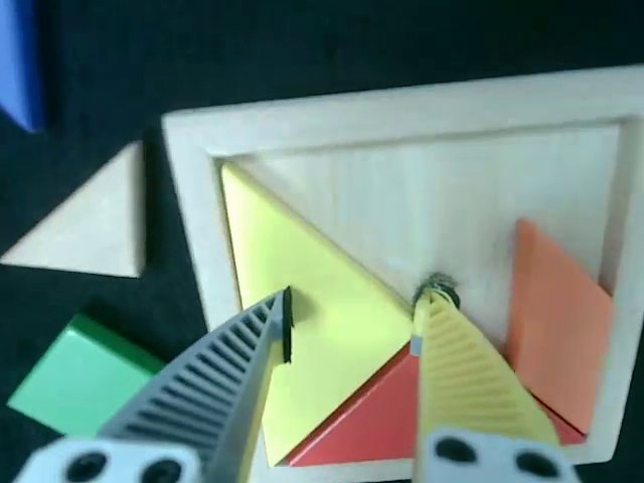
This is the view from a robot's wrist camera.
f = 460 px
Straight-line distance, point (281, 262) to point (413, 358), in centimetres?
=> My estimate is 5 cm.
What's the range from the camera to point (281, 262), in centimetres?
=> 12 cm or so.
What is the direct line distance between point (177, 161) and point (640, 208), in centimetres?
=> Straight line: 11 cm.
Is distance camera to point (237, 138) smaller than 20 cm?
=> Yes
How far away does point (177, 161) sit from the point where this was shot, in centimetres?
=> Looks like 11 cm.
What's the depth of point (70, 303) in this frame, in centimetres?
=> Its depth is about 13 cm.
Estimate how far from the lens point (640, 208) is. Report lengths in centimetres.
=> It's roughly 11 cm from the lens.
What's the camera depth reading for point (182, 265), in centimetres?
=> Looks like 12 cm.
